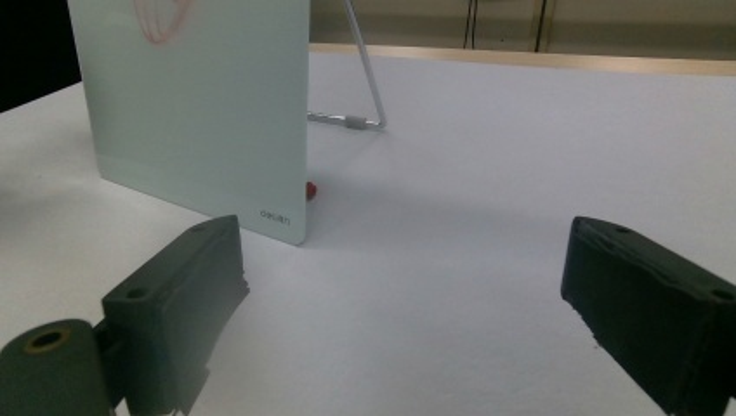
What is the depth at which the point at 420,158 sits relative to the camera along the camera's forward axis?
0.286 m

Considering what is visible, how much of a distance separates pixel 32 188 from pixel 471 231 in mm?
351

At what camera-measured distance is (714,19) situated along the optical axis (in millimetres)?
1138

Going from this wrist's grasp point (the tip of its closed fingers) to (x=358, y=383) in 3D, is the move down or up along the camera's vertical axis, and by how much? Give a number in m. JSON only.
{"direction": "down", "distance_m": 0.066}

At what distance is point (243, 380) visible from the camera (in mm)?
160

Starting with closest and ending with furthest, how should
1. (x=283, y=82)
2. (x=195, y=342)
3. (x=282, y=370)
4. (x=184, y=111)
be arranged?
(x=195, y=342) → (x=282, y=370) → (x=283, y=82) → (x=184, y=111)

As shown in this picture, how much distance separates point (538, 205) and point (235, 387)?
0.192 m

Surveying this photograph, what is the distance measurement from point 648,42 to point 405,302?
4.924 feet

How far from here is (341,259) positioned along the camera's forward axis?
211mm

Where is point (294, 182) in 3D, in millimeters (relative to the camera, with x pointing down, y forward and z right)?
(-14, 209, -40)

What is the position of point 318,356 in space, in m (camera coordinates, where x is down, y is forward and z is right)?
(0.066, 0.166, -0.021)

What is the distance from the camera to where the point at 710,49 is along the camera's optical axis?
1.175 meters

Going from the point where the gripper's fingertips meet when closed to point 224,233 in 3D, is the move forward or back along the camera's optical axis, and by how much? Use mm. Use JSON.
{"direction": "back", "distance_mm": 30}

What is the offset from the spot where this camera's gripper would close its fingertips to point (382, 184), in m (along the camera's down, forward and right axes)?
(-0.023, 0.152, 0.002)

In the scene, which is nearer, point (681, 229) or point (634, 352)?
point (634, 352)

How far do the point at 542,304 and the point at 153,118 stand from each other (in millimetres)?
260

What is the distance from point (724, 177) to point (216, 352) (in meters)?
0.307

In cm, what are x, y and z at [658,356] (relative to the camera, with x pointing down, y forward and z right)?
(2.8, 7.1, 5.5)

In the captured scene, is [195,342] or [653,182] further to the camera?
[653,182]

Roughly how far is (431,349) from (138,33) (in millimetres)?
253

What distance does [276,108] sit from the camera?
199mm

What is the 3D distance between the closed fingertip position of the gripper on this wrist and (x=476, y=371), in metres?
0.081

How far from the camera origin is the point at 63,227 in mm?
261

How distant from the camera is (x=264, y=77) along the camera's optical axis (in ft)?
0.647

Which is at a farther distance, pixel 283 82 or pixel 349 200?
pixel 349 200

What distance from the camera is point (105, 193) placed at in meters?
0.291

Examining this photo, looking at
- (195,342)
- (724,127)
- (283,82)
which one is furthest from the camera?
(724,127)
